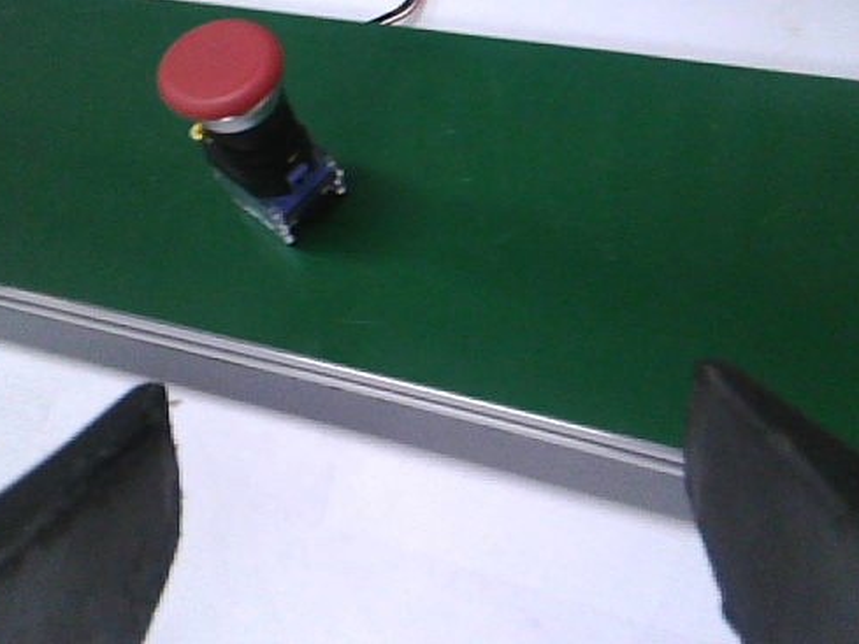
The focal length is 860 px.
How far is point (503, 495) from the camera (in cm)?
31.2
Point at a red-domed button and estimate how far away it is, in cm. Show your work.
Pixel: (222, 69)
Endpoints: (158, 70), (281, 70)
Size in pixels = 281 - 158 = 123 px
Real size: about 3.4 cm
Depth = focal length * real size / size in pixels = 860 * 3.4 / 123 = 23.8 cm
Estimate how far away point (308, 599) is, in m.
0.301
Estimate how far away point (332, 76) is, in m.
0.343
